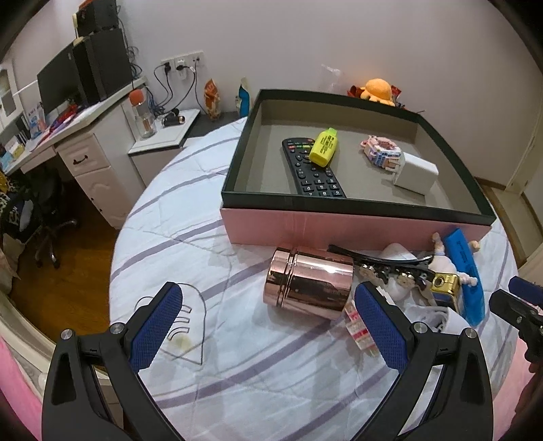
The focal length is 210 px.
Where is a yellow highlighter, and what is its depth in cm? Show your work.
Location: (324, 146)
Endpoints: (314, 141), (335, 151)
Size in the image = sqrt((335 - 314)^2 + (151 - 141)^2) = 23 px
Physical size: about 2.5 cm
Depth = focal length * physical size / size in the image = 210 * 2.5 / 23 = 22.8 cm
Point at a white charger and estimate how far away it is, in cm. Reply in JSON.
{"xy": [416, 173], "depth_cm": 19.1}
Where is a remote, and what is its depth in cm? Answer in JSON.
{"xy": [312, 169], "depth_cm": 20.8}
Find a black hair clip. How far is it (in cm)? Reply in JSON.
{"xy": [379, 262], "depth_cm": 14.1}
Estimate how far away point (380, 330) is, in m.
0.07
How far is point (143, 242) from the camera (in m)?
0.18
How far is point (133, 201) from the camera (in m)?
0.92
